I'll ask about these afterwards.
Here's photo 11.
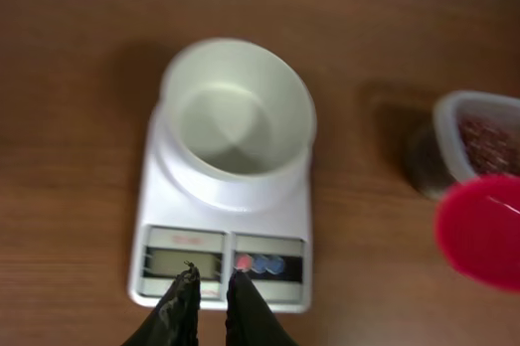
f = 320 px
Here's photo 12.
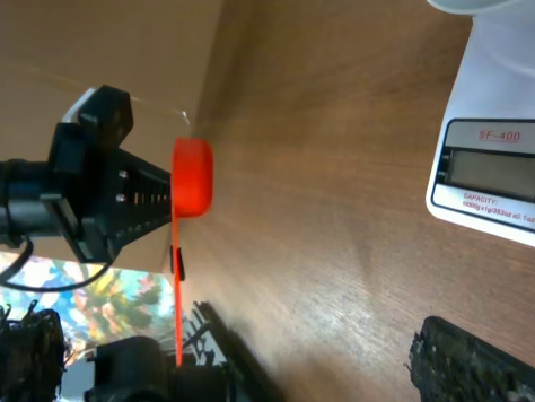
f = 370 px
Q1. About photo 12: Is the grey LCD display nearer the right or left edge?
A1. Right.

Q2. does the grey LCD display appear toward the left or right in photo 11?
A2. Left.

